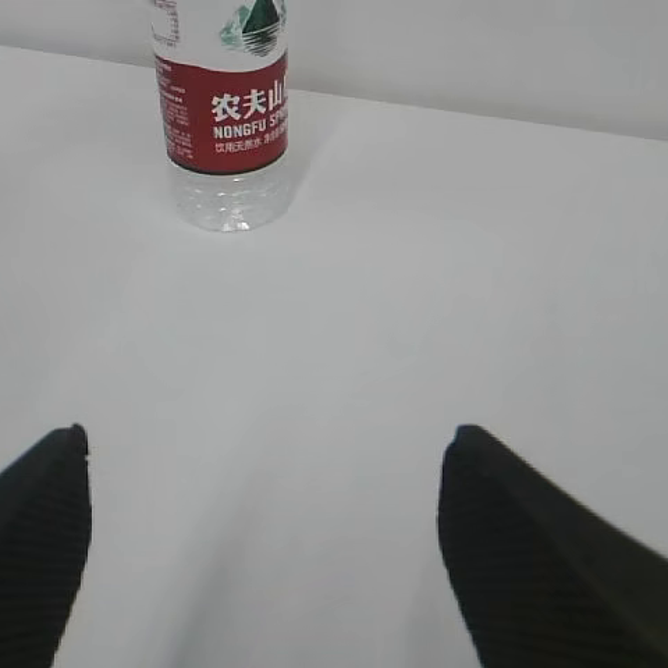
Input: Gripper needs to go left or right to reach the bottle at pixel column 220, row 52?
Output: left
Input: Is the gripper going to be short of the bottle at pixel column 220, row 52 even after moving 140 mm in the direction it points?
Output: yes
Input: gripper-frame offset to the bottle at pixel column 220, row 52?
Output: left by 14 mm, up by 52 mm, forward by 214 mm
